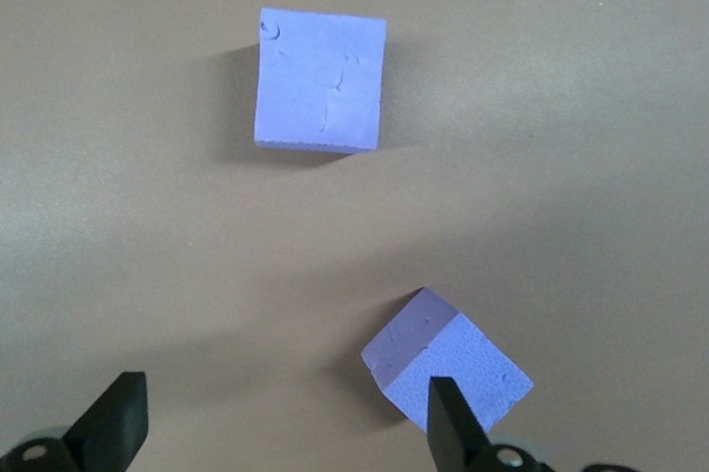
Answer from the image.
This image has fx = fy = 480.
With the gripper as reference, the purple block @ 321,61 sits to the right.
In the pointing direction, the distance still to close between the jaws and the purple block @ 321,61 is 7.2 centimeters.
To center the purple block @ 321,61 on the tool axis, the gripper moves 1.2 centimeters to the right and 13.1 centimeters up.
